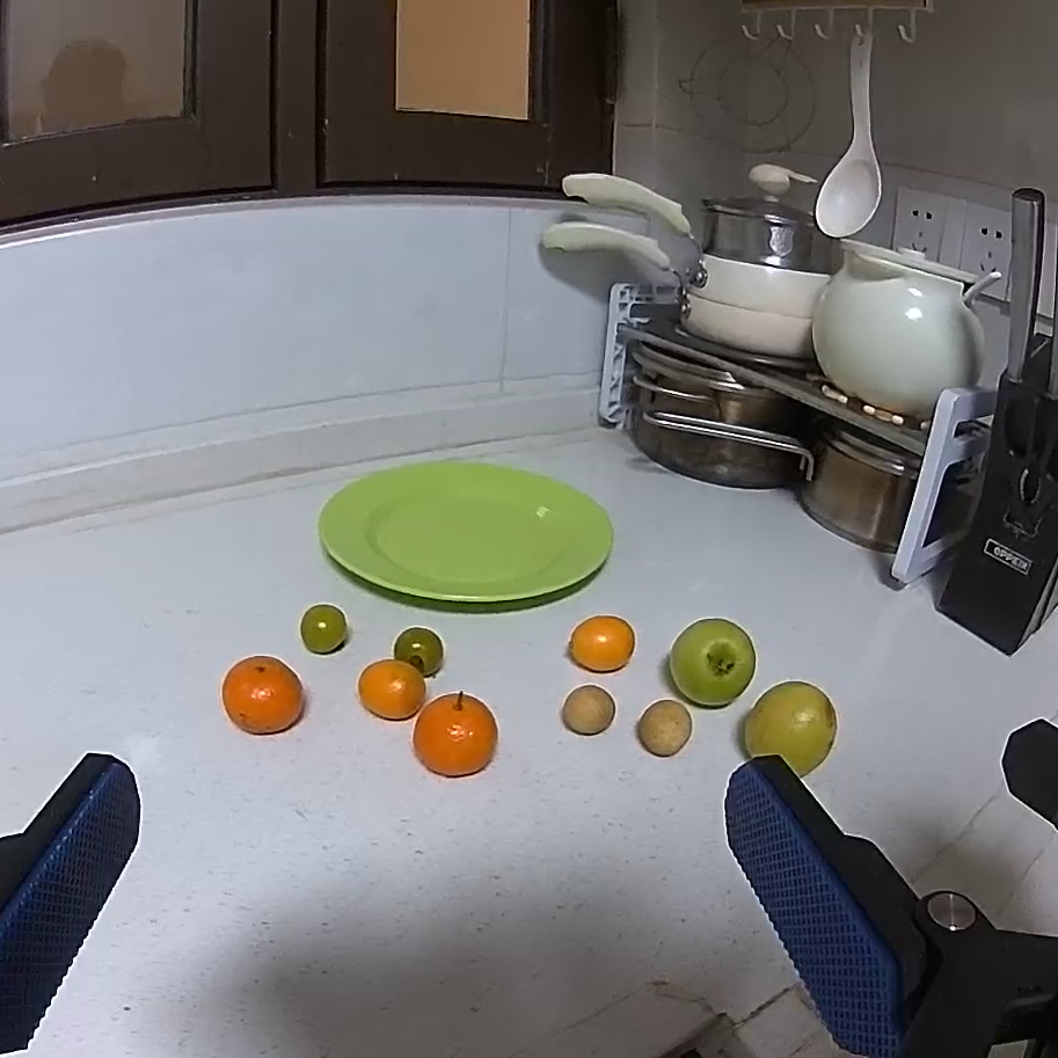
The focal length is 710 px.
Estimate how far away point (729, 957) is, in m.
0.24
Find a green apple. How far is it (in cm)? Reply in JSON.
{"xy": [713, 659], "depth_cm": 36.8}
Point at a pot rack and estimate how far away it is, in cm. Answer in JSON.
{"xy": [934, 473], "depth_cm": 43.0}
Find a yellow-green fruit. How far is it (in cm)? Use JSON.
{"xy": [788, 725], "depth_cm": 31.6}
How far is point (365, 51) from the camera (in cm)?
56.6
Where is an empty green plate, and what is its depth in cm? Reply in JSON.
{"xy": [465, 534], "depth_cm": 55.3}
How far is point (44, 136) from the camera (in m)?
0.48
